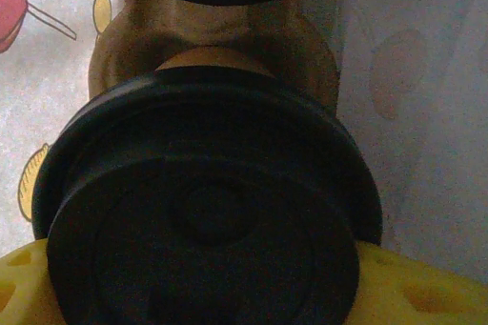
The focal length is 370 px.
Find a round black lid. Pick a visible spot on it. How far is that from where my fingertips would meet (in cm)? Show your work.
Where the fingertips would meet: at (206, 265), depth ≈ 9.3 cm
Round black lid: at (204, 199), depth ≈ 7.3 cm
Forward = object depth - fingertip depth = 7.3 - 9.3 = -2.0 cm
Right of the fingertips ≈ -0.1 cm
Down from the fingertips ≈ -2.0 cm
Distance = √(forward² + right² + down²) = √((-2.0)² + (-0.1)² + (-2.0)²) = 2.8 cm
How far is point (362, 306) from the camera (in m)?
0.073
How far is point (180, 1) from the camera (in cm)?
14.9
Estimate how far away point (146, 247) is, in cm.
7.8
